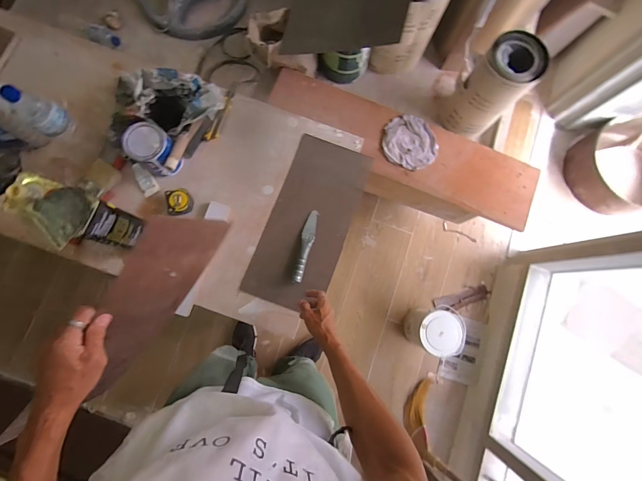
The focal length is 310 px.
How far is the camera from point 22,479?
1.055 ft

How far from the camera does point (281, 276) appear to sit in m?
0.842

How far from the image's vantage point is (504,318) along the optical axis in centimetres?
131.4

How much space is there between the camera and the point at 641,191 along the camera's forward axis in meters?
1.683

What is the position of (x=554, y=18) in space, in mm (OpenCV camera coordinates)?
(1011, -965, 1346)

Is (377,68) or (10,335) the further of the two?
(10,335)

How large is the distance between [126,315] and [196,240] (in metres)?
0.156

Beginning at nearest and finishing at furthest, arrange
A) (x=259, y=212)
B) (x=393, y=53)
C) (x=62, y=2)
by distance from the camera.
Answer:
(x=259, y=212)
(x=393, y=53)
(x=62, y=2)

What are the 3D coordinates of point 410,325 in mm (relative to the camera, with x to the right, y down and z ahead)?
(375, 359, 1300)

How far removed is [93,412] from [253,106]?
4.372 ft

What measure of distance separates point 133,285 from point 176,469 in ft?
0.870

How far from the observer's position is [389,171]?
1060 millimetres

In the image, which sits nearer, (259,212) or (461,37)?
(259,212)

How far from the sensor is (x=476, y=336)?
1.395m

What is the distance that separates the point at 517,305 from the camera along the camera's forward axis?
128.8cm

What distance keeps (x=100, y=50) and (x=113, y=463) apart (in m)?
1.149

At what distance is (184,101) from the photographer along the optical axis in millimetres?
909

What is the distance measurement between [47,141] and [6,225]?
0.257 metres

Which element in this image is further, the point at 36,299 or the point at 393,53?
the point at 36,299

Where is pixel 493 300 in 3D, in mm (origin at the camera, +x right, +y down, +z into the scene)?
(770, 270, 1387)

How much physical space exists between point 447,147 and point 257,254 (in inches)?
29.53

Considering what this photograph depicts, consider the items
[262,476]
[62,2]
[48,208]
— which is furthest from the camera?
[62,2]

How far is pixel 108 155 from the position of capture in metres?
0.879
